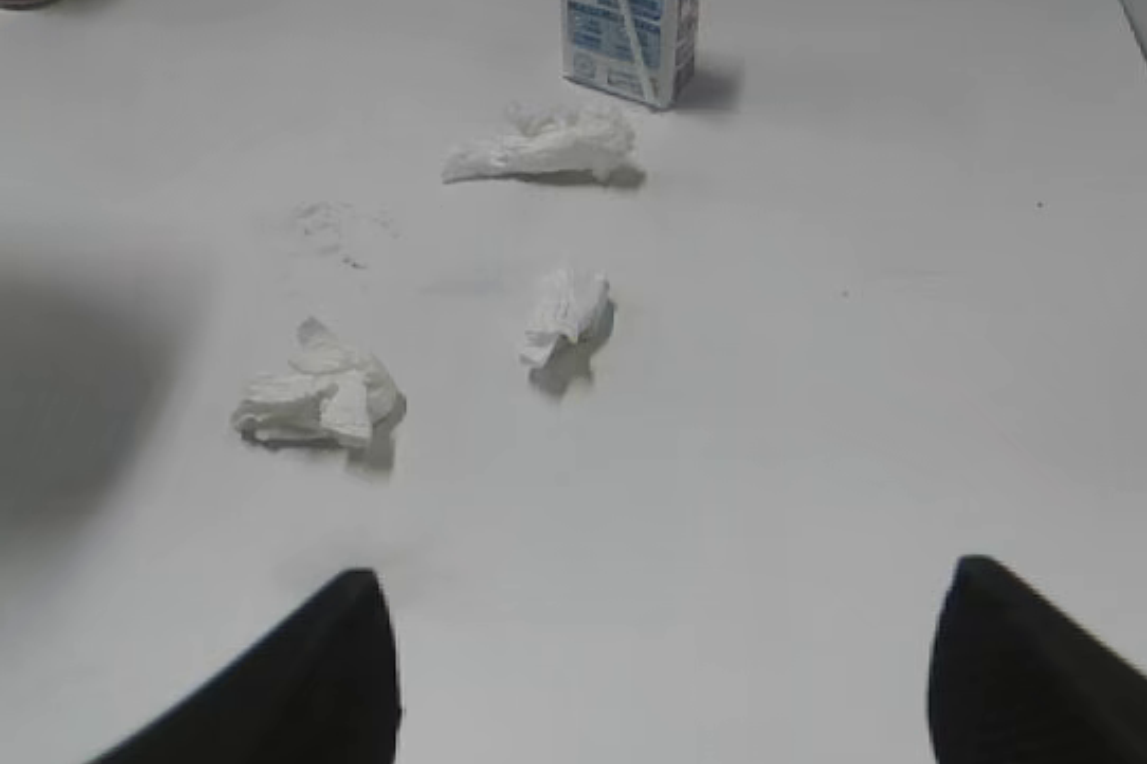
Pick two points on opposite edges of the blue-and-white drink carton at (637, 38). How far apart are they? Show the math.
Physical size ~ 6.9 cm
Endpoints: (563, 38), (697, 38)
Size in the image = 697 - 563 = 134 px
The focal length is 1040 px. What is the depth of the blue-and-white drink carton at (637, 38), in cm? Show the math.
Distance = focal length * physical size / size in the image = 1040 * 6.9 / 134 = 53.6 cm
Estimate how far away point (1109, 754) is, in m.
0.081
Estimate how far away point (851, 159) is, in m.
0.526
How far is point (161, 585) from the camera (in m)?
0.376
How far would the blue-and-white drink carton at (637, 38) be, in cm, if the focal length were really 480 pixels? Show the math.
Distance = focal length * physical size / size in the image = 480 * 6.9 / 134 = 24.7 cm
